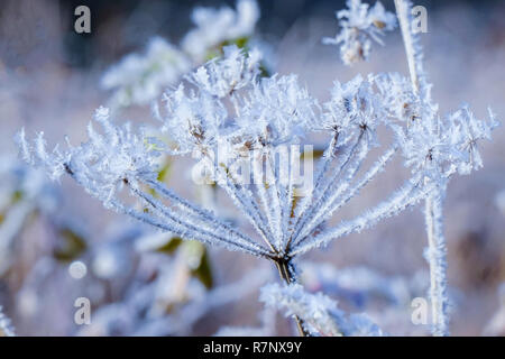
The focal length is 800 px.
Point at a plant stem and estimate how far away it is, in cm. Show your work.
Pixel: (290, 279)
Edge pixels: (281, 258), (304, 336)
Span in pixels = √((304 - 281)² + (336 - 258)²) = 81 px
Actual span ≈ 1.3 cm
Depth = focal length × actual span / span in pixels = 800 × 1.3 / 81 = 12.8 cm
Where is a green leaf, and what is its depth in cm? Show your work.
Pixel: (204, 270)
Edge pixels: (200, 244), (205, 287)
Span in pixels = √((205 - 200)² + (287 - 244)²) = 43 px
Actual span ≈ 1.4 cm
Depth = focal length × actual span / span in pixels = 800 × 1.4 / 43 = 26.0 cm
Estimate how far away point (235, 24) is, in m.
0.210
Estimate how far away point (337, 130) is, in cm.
12.9
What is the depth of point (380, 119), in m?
0.128
